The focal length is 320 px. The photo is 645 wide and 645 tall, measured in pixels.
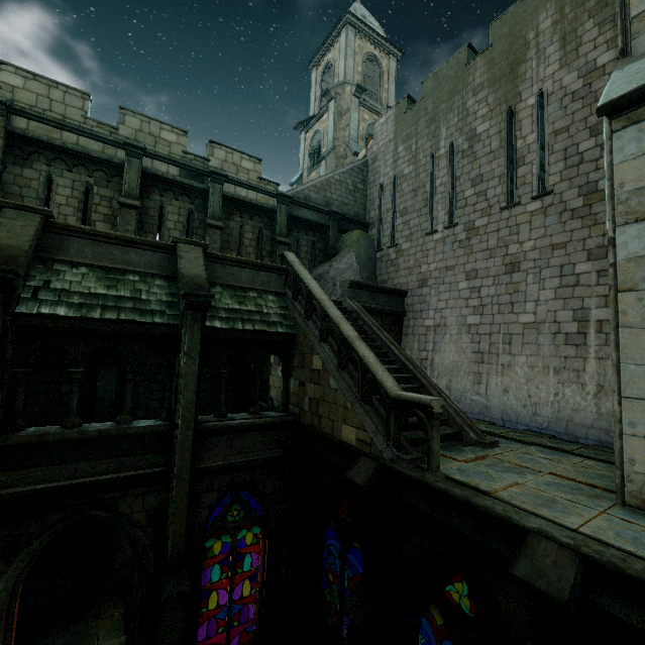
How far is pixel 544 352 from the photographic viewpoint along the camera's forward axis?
914cm

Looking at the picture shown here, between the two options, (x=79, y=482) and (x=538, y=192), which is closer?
(x=79, y=482)

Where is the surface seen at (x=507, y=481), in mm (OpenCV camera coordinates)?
(3033, 2613, 5301)

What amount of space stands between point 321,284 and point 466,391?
7.58m

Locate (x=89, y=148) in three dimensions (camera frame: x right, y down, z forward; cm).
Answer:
(-766, -571, 1061)

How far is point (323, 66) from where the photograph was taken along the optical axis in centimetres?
2550

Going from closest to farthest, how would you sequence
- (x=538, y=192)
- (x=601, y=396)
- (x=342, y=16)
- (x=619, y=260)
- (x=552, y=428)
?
(x=619, y=260)
(x=601, y=396)
(x=552, y=428)
(x=538, y=192)
(x=342, y=16)

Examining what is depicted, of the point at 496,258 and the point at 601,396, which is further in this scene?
the point at 496,258

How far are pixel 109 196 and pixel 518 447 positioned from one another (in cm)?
1435

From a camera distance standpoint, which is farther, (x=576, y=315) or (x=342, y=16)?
(x=342, y=16)

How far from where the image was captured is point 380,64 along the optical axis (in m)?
24.7

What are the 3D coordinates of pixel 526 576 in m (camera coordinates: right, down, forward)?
(2.31, 2.87, 3.65)

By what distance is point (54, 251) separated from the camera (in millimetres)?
7668

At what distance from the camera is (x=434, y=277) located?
1296 centimetres

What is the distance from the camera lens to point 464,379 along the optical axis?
11.0 m

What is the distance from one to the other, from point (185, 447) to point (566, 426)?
31.4ft

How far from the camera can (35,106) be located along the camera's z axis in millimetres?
9914

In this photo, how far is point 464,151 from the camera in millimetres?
12545

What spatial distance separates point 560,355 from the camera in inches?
346

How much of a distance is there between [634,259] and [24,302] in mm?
10785

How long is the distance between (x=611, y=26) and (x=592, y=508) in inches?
489

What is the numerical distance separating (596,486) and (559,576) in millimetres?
2636

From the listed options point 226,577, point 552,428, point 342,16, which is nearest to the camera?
point 552,428
